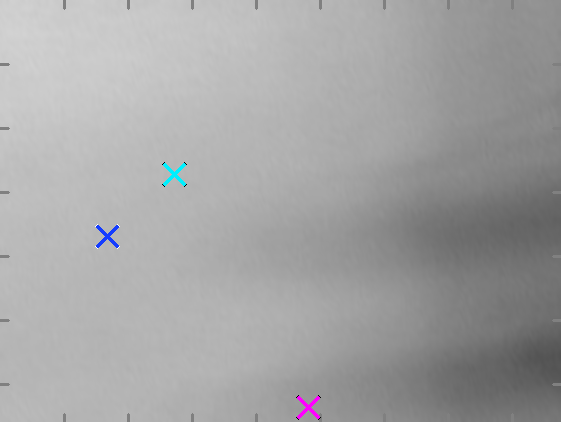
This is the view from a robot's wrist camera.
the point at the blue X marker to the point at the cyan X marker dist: 1.8 inches.
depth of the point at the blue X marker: 16.2 inches.
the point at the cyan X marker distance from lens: 16.0 inches.
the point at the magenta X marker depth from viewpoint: 16.8 inches.
